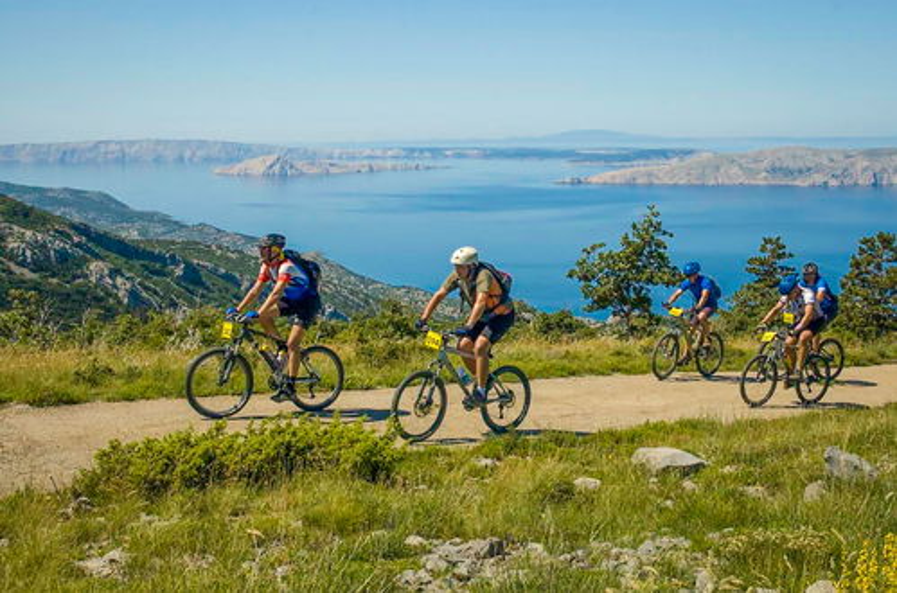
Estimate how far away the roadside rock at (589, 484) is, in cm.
725.8
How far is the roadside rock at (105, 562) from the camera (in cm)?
489.5
